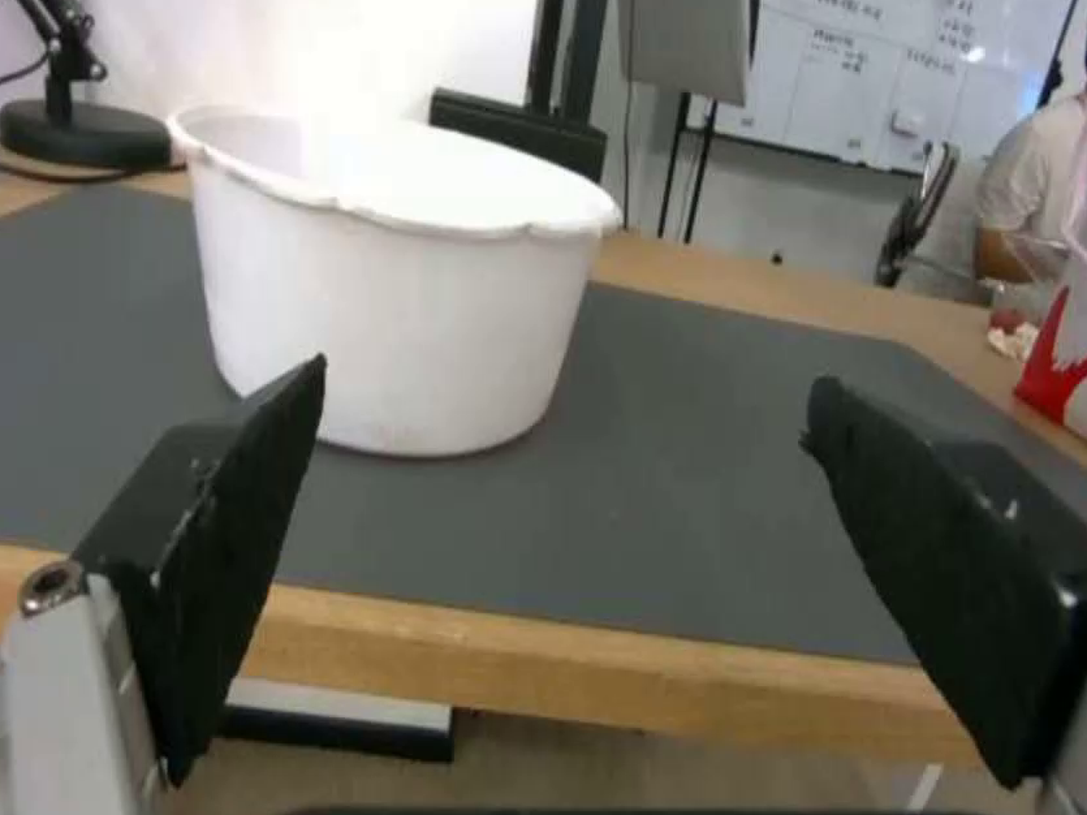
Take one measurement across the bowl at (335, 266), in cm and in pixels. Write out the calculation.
True size ≈ 18.6 cm
Edges: (194, 219), (568, 345)
Size in pixels = sqrt((568 - 194)^2 + (345 - 219)^2) = 395 px
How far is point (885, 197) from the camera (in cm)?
308.1
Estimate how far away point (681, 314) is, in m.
0.582
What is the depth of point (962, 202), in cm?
203.7
